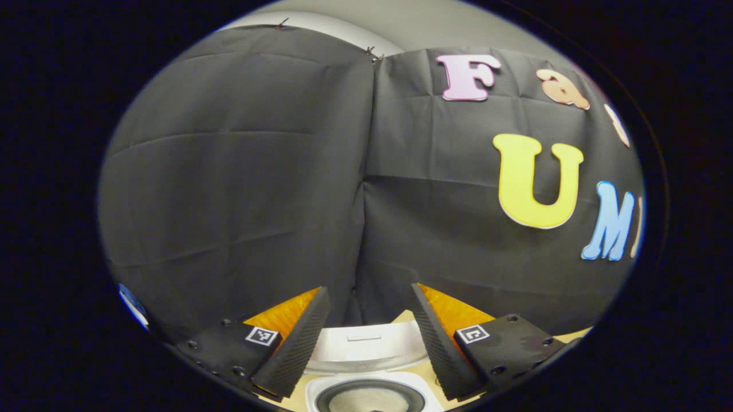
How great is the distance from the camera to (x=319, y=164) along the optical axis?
651 millimetres

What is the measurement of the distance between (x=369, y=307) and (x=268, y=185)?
32.68 inches

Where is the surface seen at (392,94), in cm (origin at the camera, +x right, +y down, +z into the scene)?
(11.4, -59.2, 67.2)

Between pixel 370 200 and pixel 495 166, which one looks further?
pixel 370 200

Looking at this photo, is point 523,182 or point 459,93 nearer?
point 523,182

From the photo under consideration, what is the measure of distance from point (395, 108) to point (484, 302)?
38.93 inches

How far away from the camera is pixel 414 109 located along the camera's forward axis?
2.059 feet

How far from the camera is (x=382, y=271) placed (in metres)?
0.784

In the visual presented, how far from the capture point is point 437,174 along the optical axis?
61.2 centimetres

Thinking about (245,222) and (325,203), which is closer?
(245,222)

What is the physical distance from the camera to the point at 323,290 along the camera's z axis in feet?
0.437

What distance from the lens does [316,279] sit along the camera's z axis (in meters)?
0.714

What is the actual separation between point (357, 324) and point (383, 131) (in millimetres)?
1176

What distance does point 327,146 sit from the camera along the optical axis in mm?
658

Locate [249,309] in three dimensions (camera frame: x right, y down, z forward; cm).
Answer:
(-49.5, 47.8, 53.3)

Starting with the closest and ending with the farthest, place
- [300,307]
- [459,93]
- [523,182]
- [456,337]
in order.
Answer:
[456,337] < [300,307] < [523,182] < [459,93]

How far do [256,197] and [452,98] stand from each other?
83.0cm

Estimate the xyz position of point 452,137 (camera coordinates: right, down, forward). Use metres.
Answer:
(0.307, -0.297, 0.561)

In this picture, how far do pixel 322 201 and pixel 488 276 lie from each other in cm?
71.4

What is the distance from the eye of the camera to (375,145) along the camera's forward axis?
0.745 m

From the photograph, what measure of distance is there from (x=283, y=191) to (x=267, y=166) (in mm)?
117

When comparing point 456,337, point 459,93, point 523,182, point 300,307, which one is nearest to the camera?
point 456,337

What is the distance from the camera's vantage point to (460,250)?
23.07 inches
